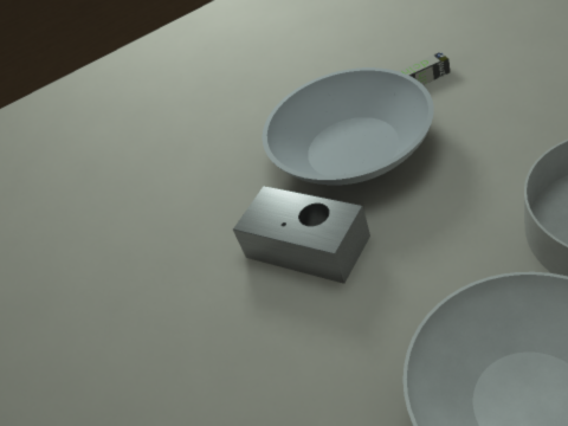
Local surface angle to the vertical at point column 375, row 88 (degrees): 42°
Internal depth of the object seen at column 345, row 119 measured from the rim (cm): 3.4 centimeters
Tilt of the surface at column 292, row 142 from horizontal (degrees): 41°
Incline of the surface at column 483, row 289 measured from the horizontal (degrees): 63°
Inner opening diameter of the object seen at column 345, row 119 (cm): 15.0 centimeters
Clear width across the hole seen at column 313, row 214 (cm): 2.6 centimeters
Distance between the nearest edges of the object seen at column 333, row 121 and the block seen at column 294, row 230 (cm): 1.5 centimeters
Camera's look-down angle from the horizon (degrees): 43°
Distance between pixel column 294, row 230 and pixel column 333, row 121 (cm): 17.1 centimeters
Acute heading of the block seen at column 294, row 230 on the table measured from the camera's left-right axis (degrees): 29°
